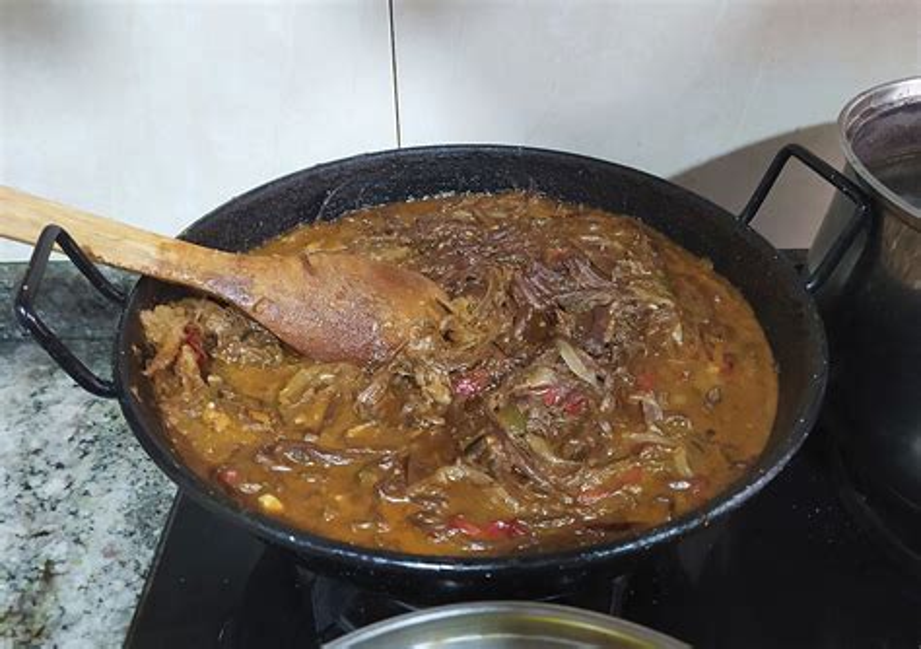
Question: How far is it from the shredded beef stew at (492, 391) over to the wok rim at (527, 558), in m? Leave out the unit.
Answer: 0.131

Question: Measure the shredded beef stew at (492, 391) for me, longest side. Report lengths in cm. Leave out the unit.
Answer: 29.7

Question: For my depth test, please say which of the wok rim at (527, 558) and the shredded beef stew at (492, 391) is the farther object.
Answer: shredded beef stew

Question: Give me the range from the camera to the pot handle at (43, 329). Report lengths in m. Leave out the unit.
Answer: 0.672

